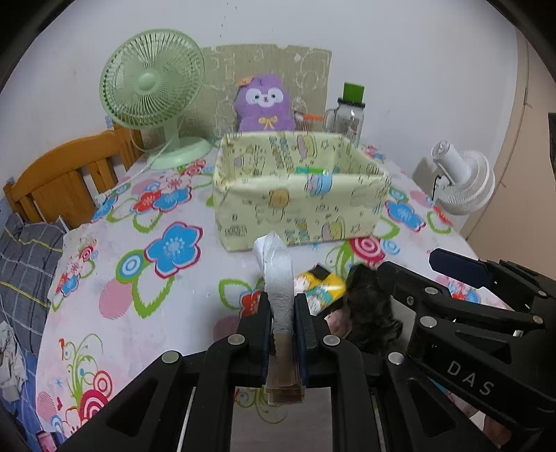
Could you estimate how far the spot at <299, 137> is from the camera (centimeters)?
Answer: Approximately 30.7 cm
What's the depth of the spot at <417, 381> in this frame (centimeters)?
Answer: Approximately 4.8 cm
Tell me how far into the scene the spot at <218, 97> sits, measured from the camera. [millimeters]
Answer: Approximately 476 mm
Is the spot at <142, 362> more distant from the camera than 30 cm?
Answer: No
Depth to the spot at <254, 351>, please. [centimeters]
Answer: Approximately 7.1 cm
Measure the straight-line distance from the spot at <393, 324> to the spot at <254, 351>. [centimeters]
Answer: Approximately 14.8 cm
